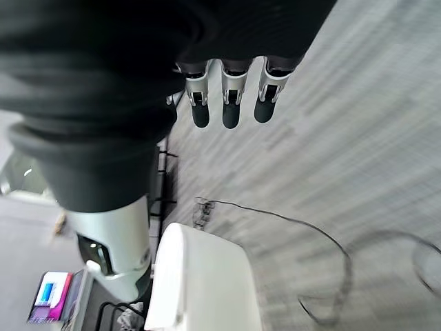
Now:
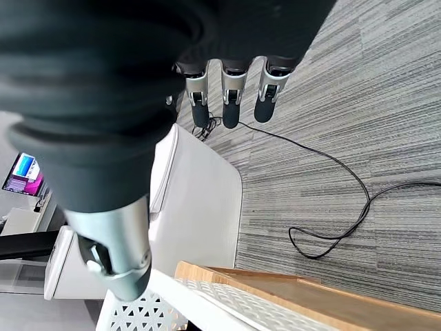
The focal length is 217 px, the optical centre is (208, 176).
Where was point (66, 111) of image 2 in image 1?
on the gripper
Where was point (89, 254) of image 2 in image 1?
on the gripper
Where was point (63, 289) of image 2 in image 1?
out of view
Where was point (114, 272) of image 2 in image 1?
on the gripper
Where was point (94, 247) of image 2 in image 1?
on the gripper
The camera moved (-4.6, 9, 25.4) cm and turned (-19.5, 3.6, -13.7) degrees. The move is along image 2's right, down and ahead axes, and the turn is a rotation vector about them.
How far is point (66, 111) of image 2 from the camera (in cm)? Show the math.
In image 1: it moves with the camera, so can't triangulate
Depth ≈ 4.5 cm
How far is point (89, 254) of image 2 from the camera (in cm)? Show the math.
In image 1: it moves with the camera, so can't triangulate
Depth ≈ 6.9 cm
